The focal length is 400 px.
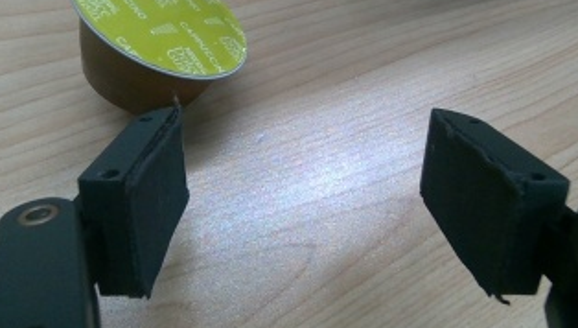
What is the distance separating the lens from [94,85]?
117 millimetres

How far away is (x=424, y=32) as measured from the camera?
0.184 m

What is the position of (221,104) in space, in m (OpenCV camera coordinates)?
(-0.025, -0.022, 0.145)

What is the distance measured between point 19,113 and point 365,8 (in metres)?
0.148

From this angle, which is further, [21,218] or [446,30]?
[446,30]

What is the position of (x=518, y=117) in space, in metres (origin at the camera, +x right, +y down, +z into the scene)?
(0.096, -0.020, 0.169)

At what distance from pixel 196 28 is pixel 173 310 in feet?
0.265

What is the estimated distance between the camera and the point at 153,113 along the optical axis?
9.7cm

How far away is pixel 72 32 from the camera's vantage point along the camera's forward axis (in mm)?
148

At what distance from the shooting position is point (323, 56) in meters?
0.165

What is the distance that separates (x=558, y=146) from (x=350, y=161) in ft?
0.298

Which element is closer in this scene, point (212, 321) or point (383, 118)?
point (212, 321)

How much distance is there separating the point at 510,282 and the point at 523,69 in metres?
0.141

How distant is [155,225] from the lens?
0.269ft

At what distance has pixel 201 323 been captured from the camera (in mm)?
111

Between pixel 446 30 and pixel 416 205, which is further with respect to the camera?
pixel 446 30

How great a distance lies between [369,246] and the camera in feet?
0.425
